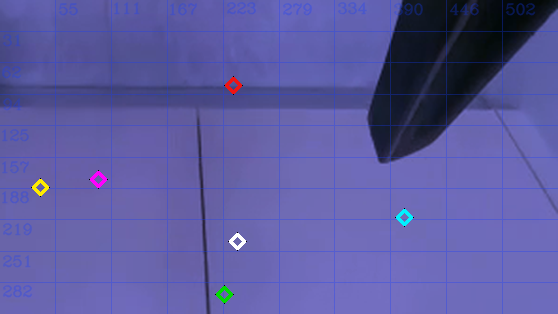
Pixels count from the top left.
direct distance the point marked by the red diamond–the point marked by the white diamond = 34 cm
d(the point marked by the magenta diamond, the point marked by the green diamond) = 21 cm
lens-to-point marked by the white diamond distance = 64 cm
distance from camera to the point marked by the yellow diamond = 66 cm
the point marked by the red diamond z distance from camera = 92 cm
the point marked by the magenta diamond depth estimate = 68 cm
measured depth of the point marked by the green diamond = 59 cm
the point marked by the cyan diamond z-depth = 70 cm
